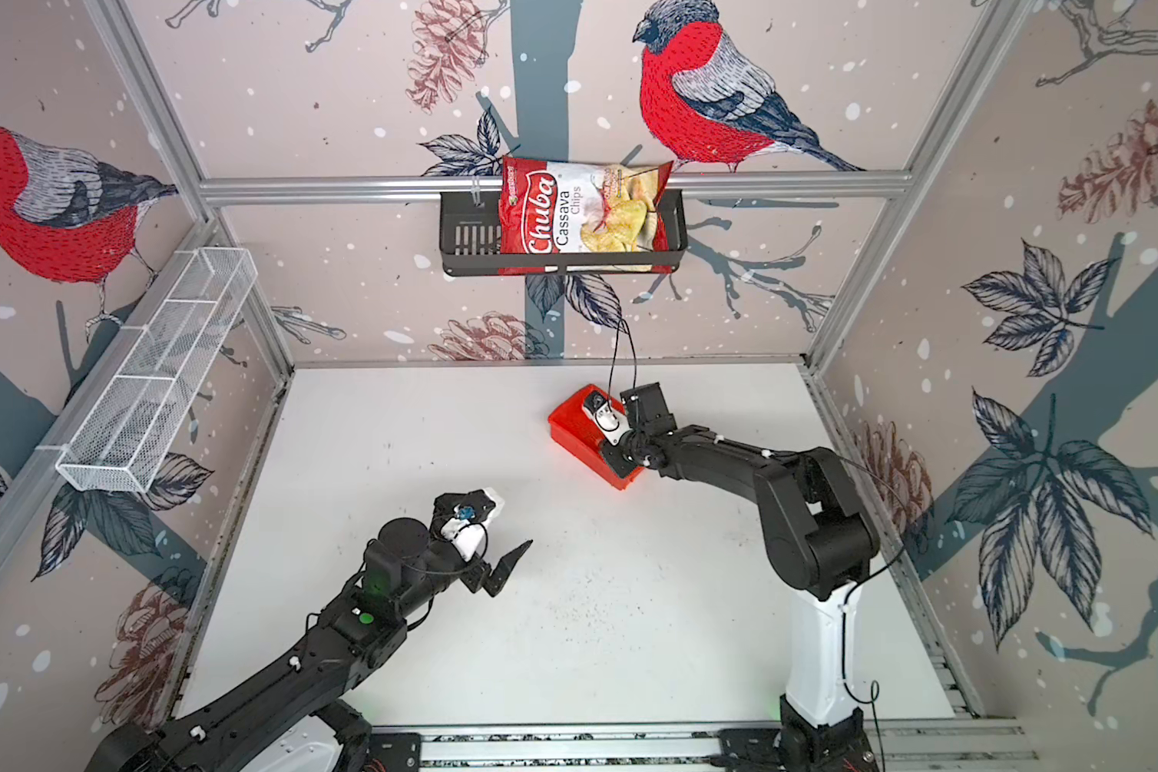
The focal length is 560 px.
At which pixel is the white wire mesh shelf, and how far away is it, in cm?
(121, 444), 70.7 cm
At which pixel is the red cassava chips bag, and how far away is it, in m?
(549, 206), 0.889 m
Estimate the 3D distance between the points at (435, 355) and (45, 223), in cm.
70.5
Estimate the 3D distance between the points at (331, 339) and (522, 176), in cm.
58.7
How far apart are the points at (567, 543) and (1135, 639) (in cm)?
69.2
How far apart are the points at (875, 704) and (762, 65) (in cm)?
92.8
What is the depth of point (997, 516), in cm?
79.6
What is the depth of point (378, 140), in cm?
91.1
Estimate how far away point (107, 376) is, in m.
0.717
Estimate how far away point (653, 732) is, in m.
0.779
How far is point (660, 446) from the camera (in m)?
0.779
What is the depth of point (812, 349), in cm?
124.5
